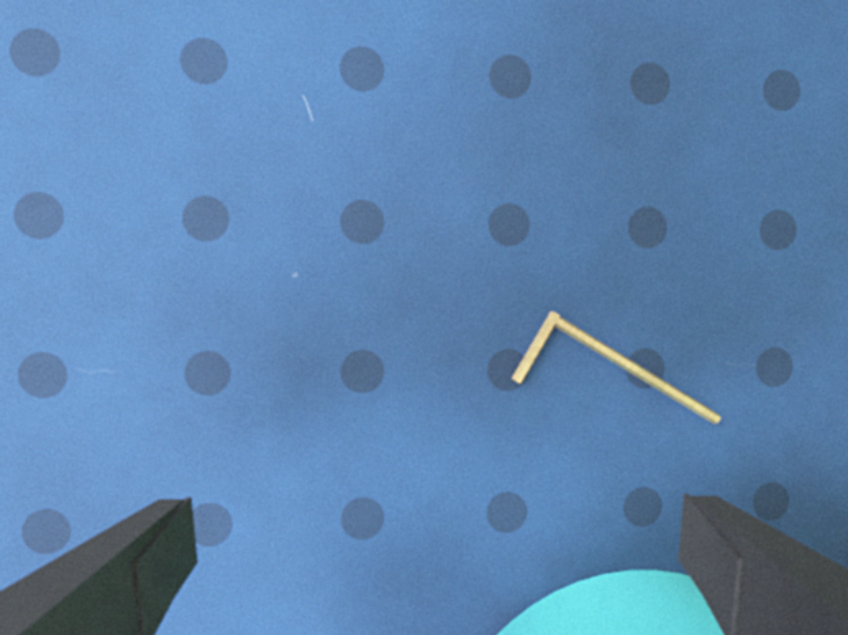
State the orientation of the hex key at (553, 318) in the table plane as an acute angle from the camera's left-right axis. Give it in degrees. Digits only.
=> 31
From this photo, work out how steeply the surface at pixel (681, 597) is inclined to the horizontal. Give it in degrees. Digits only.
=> 90
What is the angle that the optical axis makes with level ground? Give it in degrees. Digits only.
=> 84
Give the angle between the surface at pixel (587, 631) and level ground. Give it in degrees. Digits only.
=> 90
